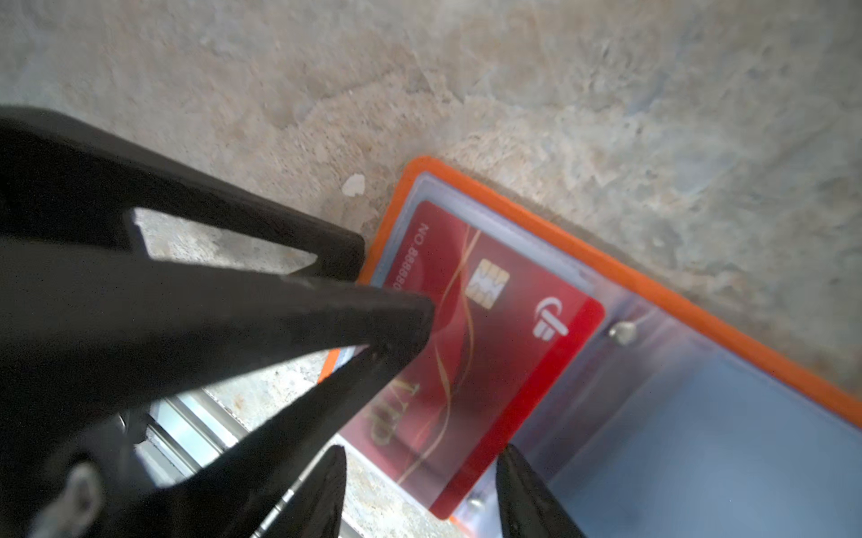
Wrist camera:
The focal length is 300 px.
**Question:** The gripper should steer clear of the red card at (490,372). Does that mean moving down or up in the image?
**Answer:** down

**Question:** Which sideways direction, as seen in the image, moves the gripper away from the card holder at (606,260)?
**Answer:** left

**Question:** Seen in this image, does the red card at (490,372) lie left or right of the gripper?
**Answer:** right

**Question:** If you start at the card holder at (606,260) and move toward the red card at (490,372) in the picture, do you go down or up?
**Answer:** down

